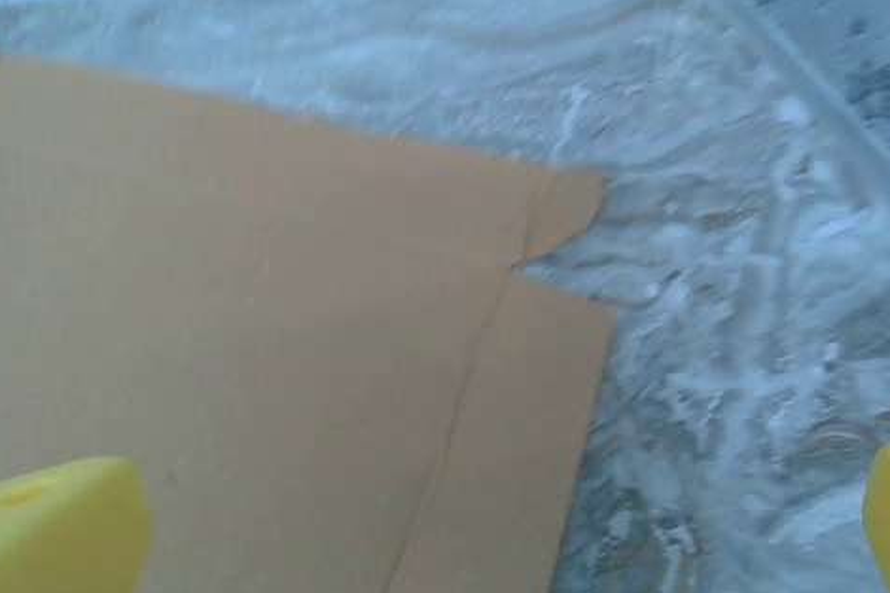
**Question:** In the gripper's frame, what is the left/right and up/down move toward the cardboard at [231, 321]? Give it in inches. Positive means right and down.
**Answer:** [-4, 3]

